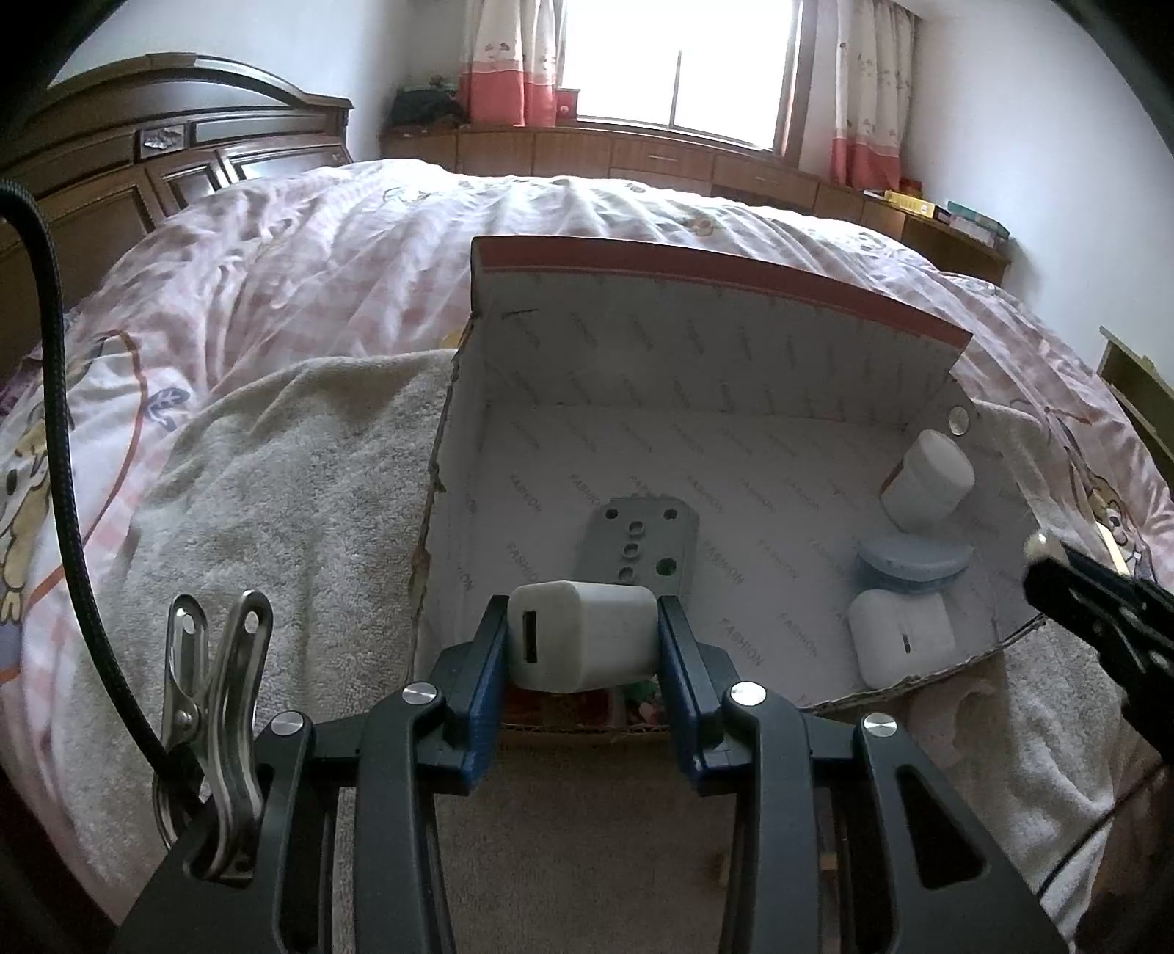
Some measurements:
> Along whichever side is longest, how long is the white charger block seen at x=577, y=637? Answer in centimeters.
3.5
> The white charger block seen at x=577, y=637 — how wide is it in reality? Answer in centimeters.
2.4
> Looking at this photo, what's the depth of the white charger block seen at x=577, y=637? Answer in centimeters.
9.1
